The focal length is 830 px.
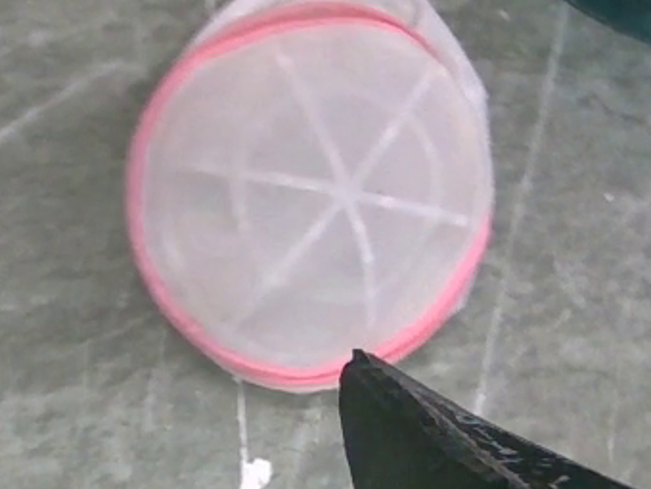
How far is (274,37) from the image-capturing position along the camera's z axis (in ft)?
1.126

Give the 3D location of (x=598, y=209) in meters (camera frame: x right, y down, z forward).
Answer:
(0.135, -0.017, 0.462)

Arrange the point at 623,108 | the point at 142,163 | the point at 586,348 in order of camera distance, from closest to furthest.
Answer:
the point at 142,163, the point at 586,348, the point at 623,108

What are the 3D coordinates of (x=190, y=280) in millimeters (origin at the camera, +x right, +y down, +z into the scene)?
(-52, 14, 315)

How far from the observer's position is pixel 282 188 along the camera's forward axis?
328mm

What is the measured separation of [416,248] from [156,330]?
0.113m

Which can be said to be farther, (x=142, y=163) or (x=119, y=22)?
(x=119, y=22)

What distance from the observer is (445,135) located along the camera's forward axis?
364 millimetres

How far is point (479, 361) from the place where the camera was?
1.358ft

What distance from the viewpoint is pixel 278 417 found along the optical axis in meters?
0.363

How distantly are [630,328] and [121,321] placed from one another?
263 mm

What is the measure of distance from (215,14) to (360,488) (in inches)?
11.40

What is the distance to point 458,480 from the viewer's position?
98 mm

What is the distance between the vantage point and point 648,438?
45.0 cm

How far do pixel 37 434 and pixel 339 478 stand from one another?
0.135 meters

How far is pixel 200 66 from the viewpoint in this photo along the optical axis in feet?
1.077

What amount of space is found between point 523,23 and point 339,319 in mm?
208

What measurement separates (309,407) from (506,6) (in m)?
0.235

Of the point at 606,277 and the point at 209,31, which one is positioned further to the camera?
the point at 606,277

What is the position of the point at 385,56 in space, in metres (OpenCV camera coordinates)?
(0.023, -0.078, 0.359)

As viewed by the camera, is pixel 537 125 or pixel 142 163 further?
pixel 537 125

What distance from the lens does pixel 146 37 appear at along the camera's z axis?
0.366 meters

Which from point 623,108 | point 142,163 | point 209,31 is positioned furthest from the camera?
point 623,108
